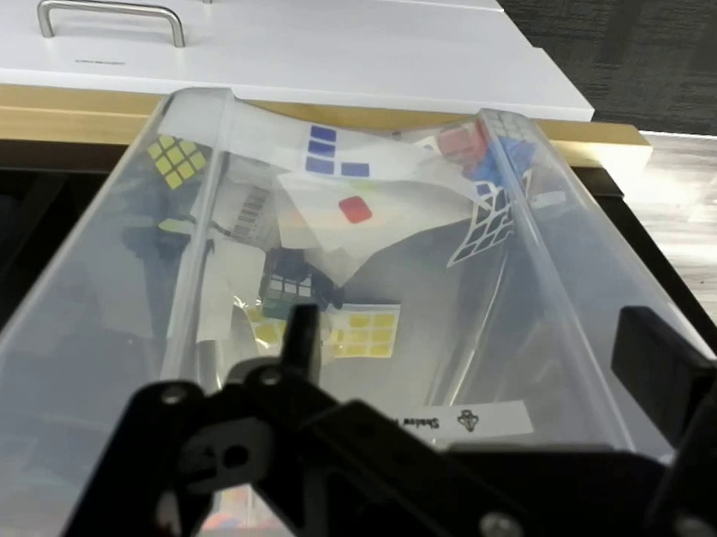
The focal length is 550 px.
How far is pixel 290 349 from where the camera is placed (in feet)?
0.42

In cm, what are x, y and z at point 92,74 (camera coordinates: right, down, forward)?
(-19.2, -14.0, 39.9)

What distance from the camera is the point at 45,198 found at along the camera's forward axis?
33.4cm

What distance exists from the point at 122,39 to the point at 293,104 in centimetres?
16.7

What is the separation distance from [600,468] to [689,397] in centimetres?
4.9

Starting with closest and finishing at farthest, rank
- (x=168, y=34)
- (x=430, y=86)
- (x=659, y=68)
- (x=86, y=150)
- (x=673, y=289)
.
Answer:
(x=673, y=289)
(x=86, y=150)
(x=430, y=86)
(x=168, y=34)
(x=659, y=68)

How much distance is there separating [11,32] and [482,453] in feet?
1.69

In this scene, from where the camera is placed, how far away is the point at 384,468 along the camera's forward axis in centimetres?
8.3

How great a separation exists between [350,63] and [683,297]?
31.2cm

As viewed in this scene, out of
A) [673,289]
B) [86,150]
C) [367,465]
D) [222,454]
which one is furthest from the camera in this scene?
[86,150]

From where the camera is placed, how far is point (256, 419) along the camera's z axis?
0.11 metres

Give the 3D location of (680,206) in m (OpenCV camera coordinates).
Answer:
(0.945, -0.181, 1.595)

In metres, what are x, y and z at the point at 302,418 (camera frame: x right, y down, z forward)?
(-0.010, 0.027, 0.100)

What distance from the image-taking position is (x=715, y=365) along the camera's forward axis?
4.97 inches

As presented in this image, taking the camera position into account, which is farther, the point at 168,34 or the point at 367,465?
the point at 168,34

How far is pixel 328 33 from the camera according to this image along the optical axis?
523 mm

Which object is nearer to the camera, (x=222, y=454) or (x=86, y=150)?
(x=222, y=454)

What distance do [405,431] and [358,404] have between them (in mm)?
11

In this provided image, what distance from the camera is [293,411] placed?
104 millimetres

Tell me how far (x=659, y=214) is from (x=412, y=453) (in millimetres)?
1766

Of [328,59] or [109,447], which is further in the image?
[328,59]

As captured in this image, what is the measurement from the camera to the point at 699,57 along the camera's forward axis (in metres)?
1.28

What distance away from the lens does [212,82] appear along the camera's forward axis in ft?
1.33
